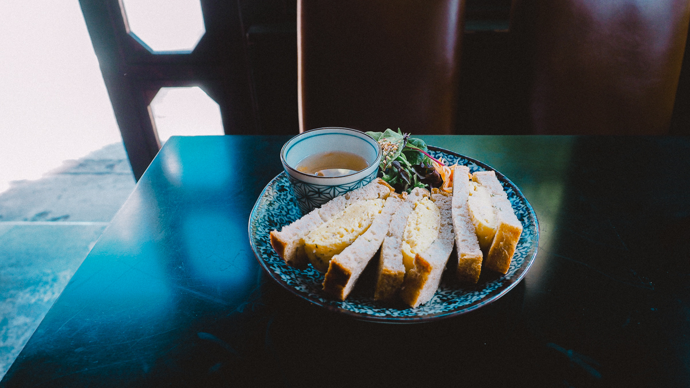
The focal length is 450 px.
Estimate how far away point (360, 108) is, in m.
0.655
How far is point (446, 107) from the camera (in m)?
0.661
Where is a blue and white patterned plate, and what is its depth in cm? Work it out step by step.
Pixel: (361, 298)
Edges: (253, 250), (531, 264)
Span in the image = sqrt((531 - 253)^2 + (264 - 250)^2) = 278 px
Physical span ≈ 20.4 cm
Distance = focal length * physical span / span in the image = 450 * 20.4 / 278 = 33.0 cm
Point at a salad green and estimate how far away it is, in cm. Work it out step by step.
Pixel: (406, 161)
Edges: (367, 132), (439, 187)
Span in the image = sqrt((439 - 367)^2 + (187 - 132)^2) = 91 px
Physical span ≈ 9.3 cm
Distance = focal length * physical span / span in the image = 450 * 9.3 / 91 = 46.0 cm
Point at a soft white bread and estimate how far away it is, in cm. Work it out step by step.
Pixel: (317, 216)
Edges: (276, 251), (382, 179)
Span in the image = sqrt((382 - 276)^2 + (251 - 179)^2) = 128 px
Physical span ≈ 10.3 cm
Distance = focal length * physical span / span in the image = 450 * 10.3 / 128 = 36.2 cm
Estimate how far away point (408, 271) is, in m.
0.316
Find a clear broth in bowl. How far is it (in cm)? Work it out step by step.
Pixel: (332, 164)
Edges: (296, 165), (367, 163)
Span in the image = sqrt((367 - 296)^2 + (165 - 163)^2) = 71 px
Physical span ≈ 6.8 cm
Distance = focal length * physical span / span in the image = 450 * 6.8 / 71 = 43.1 cm
